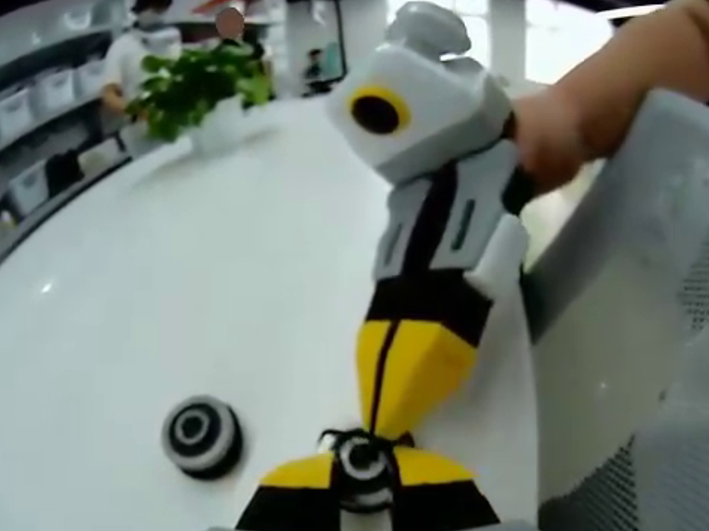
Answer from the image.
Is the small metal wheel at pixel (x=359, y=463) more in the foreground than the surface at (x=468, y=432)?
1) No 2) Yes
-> 2) Yes
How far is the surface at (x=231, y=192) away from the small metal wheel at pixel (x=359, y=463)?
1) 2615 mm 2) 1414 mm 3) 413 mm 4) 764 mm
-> 3) 413 mm
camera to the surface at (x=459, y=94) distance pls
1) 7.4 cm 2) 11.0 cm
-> 2) 11.0 cm
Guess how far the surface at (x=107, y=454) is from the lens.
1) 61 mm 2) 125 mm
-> 2) 125 mm
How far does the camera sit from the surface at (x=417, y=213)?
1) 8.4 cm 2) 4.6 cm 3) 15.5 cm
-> 3) 15.5 cm
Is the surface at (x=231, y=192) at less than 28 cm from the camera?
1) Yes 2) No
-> 2) No
